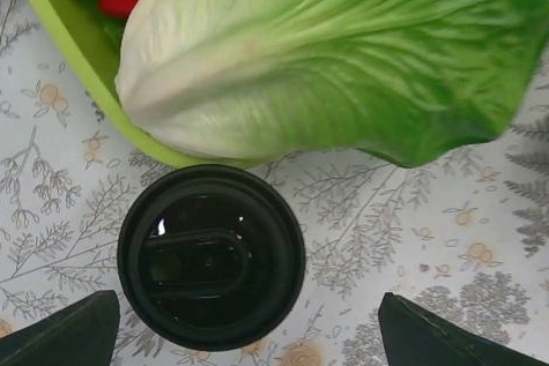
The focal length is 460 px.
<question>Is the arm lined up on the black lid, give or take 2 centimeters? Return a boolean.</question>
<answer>false</answer>
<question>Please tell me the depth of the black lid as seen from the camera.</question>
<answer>20.2 centimeters</answer>
